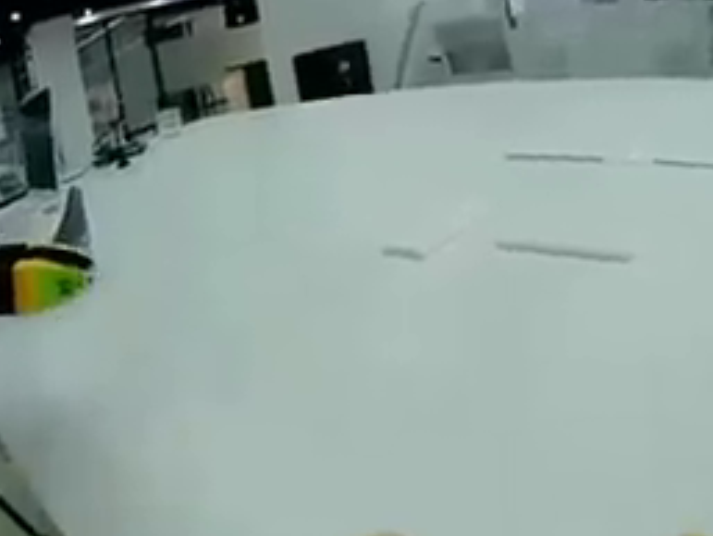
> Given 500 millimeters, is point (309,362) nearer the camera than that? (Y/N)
Y
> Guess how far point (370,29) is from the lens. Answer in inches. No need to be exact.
117 inches
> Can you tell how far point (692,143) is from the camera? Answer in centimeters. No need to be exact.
57 centimeters
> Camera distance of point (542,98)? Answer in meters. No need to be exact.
1.00 meters
